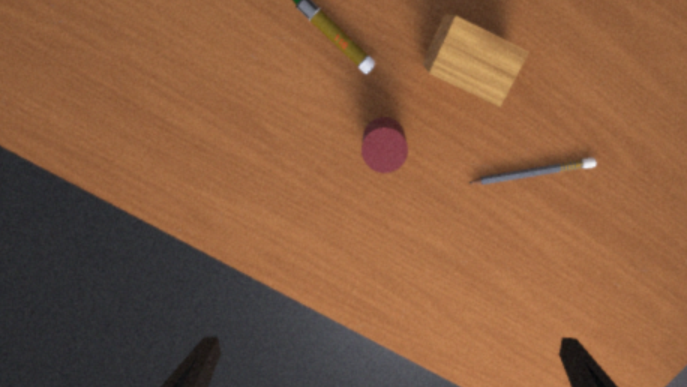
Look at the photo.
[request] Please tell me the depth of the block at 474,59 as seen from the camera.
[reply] Around 36.3 centimeters
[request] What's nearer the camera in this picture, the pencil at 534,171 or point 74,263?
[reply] The pencil at 534,171
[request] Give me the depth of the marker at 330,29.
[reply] Around 41.3 centimeters
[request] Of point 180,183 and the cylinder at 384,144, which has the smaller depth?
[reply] The cylinder at 384,144
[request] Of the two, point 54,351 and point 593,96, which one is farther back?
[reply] Point 54,351
